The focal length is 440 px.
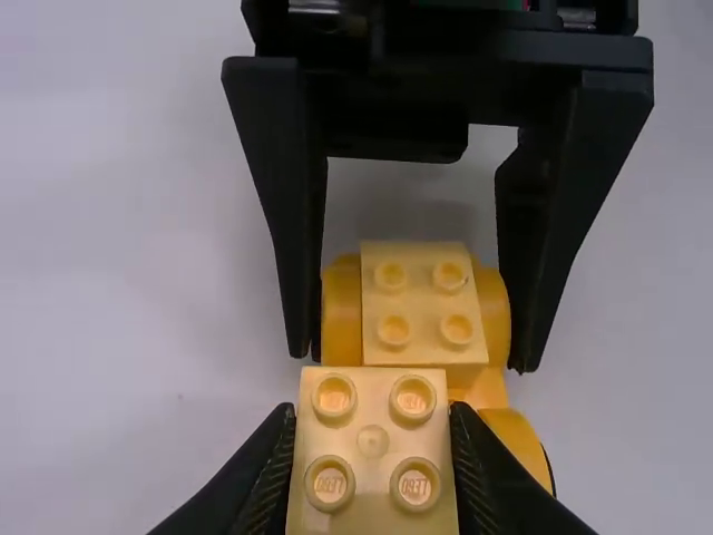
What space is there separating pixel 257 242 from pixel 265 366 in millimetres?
53

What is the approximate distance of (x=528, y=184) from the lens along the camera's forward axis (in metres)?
0.125

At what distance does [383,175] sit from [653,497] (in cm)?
15.4

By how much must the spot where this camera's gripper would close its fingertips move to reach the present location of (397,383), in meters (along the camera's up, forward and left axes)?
(0.011, -0.002, -0.006)

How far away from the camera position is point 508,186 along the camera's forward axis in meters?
0.142

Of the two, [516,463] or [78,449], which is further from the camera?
[78,449]

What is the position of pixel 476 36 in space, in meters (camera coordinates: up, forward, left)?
(0.055, 0.101, -0.026)

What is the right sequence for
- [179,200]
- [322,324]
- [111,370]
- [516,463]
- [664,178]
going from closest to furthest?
[516,463], [322,324], [111,370], [179,200], [664,178]

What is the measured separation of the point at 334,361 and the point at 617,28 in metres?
0.110

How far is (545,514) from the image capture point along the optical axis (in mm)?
54

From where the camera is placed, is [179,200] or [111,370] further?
[179,200]

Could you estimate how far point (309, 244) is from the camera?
0.375ft

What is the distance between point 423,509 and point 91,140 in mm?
216

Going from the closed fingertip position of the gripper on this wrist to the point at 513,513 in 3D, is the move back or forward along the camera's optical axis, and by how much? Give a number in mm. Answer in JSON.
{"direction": "back", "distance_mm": 40}

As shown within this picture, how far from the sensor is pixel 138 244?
17.3cm

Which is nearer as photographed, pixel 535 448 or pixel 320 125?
pixel 535 448

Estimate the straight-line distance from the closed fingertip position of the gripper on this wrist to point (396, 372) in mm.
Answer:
14

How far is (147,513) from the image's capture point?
0.400ft

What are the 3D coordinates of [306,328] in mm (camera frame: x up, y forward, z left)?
(-16, 122, 17)

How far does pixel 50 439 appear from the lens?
0.131m

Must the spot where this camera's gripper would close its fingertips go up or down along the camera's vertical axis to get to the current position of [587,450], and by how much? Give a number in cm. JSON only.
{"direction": "down", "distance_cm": 2.2}

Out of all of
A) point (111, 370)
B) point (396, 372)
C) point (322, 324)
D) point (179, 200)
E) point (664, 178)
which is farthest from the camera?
point (664, 178)

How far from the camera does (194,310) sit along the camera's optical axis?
0.158 meters

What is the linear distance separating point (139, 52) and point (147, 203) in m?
0.120

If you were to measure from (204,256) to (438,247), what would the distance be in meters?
0.096

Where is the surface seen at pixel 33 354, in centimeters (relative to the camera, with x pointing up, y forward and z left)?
(-2.8, 14.6, 11.3)

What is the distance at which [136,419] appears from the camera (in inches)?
5.34
